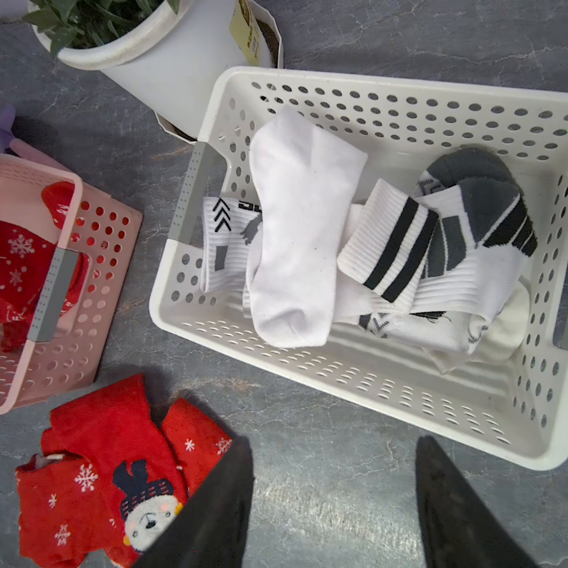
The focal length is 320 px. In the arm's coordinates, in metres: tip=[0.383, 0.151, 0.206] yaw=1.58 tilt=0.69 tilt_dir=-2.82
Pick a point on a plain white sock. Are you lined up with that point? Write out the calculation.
Plain white sock: pixel (305, 164)
Where the gripper would land if lowered vertically: (376, 395)
Gap right in the picture ≈ -0.053 m
Gap up in the picture ≈ 0.156 m
Picture right, in the arm's axes = (cos(yaw), sin(yaw)) = (cos(1.58), sin(1.58)) = (-0.009, 1.000)
Picture up, in the arm's axes = (-sin(yaw), cos(yaw)) = (-1.000, -0.009)
Move = gap right · picture right + gap up · picture up = -0.053 · (-0.009, 1.000) + 0.156 · (-1.000, -0.009) = (-0.156, -0.054) m
Goal = tip + move = (0.383, 0.151) + (-0.156, -0.054) = (0.227, 0.097) m
Length of the move = √((-0.156)² + (-0.054)²) = 0.165 m
Lined up (within 0.02 m)? 0.165 ≥ 0.02, so no
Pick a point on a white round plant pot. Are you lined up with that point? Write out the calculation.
White round plant pot: pixel (166, 62)
Where the gripper would land if lowered vertically: (376, 395)
Gap right in the picture ≈ -0.150 m
Gap up in the picture ≈ 0.224 m
Picture right, in the arm's axes = (cos(yaw), sin(yaw)) = (cos(1.58), sin(1.58)) = (-0.009, 1.000)
Picture up, in the arm's axes = (-sin(yaw), cos(yaw)) = (-1.000, -0.009)
Move = gap right · picture right + gap up · picture up = -0.150 · (-0.009, 1.000) + 0.224 · (-1.000, -0.009) = (-0.223, -0.152) m
Goal = tip + move = (0.383, 0.151) + (-0.223, -0.152) = (0.160, -0.001) m
Length of the move = √((-0.223)² + (-0.152)²) = 0.270 m
Lined up (within 0.02 m)? 0.270 ≥ 0.02, so no
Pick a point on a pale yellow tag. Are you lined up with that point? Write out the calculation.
Pale yellow tag: pixel (245, 28)
Where the gripper would land if lowered vertically: (376, 395)
Gap right in the picture ≈ -0.111 m
Gap up in the picture ≈ 0.284 m
Picture right, in the arm's axes = (cos(yaw), sin(yaw)) = (cos(1.58), sin(1.58)) = (-0.009, 1.000)
Picture up, in the arm's axes = (-sin(yaw), cos(yaw)) = (-1.000, -0.009)
Move = gap right · picture right + gap up · picture up = -0.111 · (-0.009, 1.000) + 0.284 · (-1.000, -0.009) = (-0.283, -0.114) m
Goal = tip + move = (0.383, 0.151) + (-0.283, -0.114) = (0.100, 0.037) m
Length of the move = √((-0.283)² + (-0.114)²) = 0.305 m
Lined up (within 0.02 m)? 0.305 ≥ 0.02, so no
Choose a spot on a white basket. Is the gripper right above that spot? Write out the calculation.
White basket: pixel (561, 137)
Where the gripper would land if lowered vertically: (376, 395)
Gap right in the picture ≈ 0.129 m
Gap up in the picture ≈ 0.164 m
Picture right, in the arm's axes = (cos(yaw), sin(yaw)) = (cos(1.58), sin(1.58)) = (-0.009, 1.000)
Picture up, in the arm's axes = (-sin(yaw), cos(yaw)) = (-1.000, -0.009)
Move = gap right · picture right + gap up · picture up = 0.129 · (-0.009, 1.000) + 0.164 · (-1.000, -0.009) = (-0.165, 0.128) m
Goal = tip + move = (0.383, 0.151) + (-0.165, 0.128) = (0.218, 0.279) m
Length of the move = √((-0.165)² + 0.128²) = 0.209 m
Lined up (within 0.02 m)? 0.209 ≥ 0.02, so no
